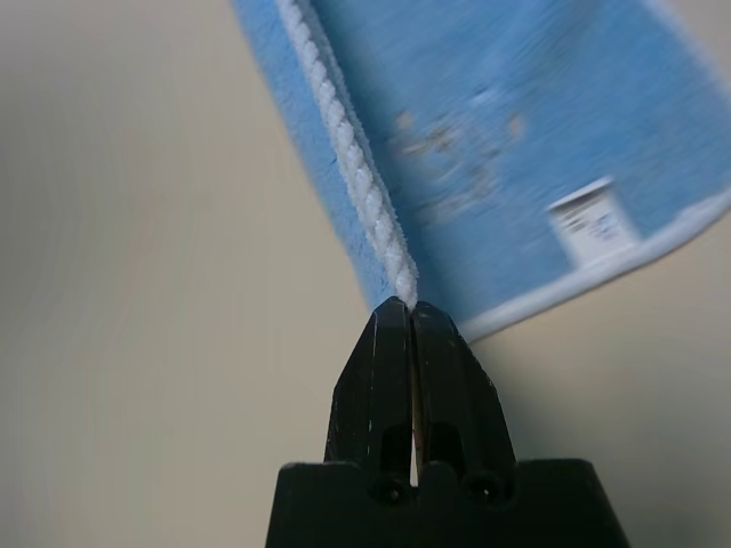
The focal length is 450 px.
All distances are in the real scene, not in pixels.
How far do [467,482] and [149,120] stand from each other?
239 mm

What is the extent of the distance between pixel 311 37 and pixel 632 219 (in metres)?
0.14

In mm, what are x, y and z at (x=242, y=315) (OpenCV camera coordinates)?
(-53, 18, 204)

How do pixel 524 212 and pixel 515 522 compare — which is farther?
pixel 524 212

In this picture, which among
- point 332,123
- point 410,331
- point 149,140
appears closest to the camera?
point 410,331

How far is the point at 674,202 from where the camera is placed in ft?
0.57

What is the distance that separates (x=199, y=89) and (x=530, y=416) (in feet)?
0.73

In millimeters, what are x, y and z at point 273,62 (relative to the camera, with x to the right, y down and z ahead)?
(-43, -107, 225)

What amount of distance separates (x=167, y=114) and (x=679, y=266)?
0.818ft

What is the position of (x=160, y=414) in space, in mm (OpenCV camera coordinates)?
(-89, 63, 200)

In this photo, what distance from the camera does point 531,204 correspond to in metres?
0.18

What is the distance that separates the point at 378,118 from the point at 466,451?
164mm

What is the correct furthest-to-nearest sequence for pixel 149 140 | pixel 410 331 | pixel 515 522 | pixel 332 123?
1. pixel 149 140
2. pixel 332 123
3. pixel 410 331
4. pixel 515 522

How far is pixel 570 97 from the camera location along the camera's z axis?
18.5 cm

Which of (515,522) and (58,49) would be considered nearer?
(515,522)

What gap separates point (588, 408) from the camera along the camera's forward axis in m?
0.17

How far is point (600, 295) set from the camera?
0.598 ft

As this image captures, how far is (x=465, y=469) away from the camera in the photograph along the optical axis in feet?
0.23

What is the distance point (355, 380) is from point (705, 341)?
0.16 m

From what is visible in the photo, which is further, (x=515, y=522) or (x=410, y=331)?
(x=410, y=331)

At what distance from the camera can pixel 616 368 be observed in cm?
17.6

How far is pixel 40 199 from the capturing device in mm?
235

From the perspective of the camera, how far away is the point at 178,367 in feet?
0.67
